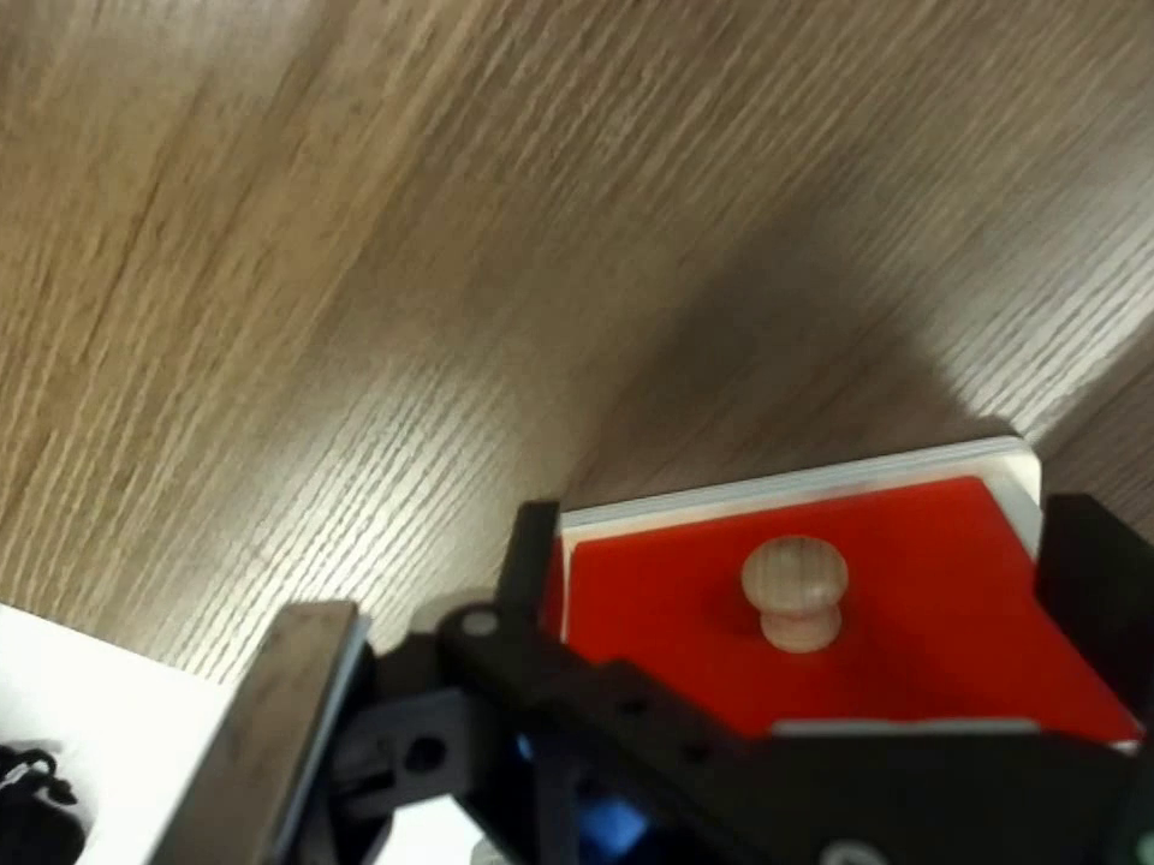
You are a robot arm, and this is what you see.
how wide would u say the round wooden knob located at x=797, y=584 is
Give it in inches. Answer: I'd estimate 0.9 inches.
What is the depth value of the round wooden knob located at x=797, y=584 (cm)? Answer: 20.2 centimetres, roughly.
